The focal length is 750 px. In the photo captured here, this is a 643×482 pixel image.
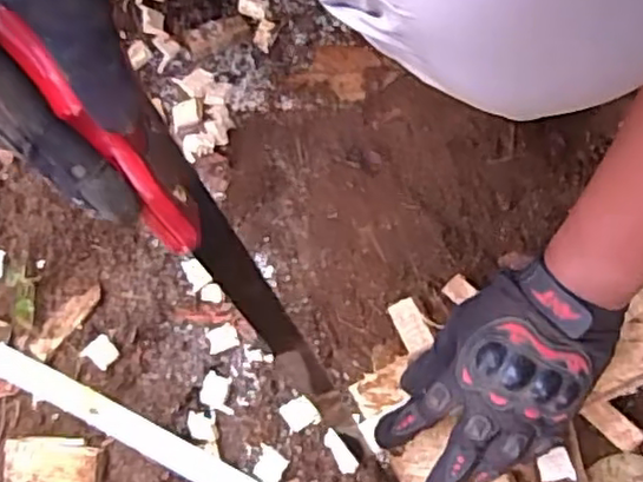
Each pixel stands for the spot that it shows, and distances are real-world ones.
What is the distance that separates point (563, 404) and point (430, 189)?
236 millimetres

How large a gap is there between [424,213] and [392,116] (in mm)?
92

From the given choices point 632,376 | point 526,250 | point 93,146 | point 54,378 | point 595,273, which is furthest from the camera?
point 54,378

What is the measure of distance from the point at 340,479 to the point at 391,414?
0.382 ft

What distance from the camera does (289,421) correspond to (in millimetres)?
628

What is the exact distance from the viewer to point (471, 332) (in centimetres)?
49.6

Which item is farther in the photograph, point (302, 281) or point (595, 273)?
point (302, 281)

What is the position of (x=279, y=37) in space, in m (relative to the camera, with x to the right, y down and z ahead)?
(-0.038, -0.185, 0.687)

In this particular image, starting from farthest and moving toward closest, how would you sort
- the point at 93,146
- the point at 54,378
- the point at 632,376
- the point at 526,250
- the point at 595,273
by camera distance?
the point at 54,378 → the point at 526,250 → the point at 632,376 → the point at 595,273 → the point at 93,146

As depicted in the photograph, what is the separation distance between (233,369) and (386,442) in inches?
6.89

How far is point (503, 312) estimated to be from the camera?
1.608 ft

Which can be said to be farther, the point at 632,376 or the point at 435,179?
the point at 435,179

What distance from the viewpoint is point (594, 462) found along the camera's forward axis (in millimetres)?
596

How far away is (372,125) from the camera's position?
66.9 centimetres

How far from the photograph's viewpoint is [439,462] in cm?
53.4

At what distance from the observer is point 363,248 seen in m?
0.655

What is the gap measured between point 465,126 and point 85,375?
0.400 m

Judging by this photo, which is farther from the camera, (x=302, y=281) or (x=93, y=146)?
(x=302, y=281)

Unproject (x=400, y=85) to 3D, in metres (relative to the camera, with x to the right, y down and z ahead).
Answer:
(0.070, -0.138, 0.667)

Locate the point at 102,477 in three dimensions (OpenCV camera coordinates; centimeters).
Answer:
(-19.1, 20.7, 66.2)

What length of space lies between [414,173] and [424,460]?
0.813 feet

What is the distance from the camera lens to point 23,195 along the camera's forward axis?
718 mm

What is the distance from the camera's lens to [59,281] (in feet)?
2.277
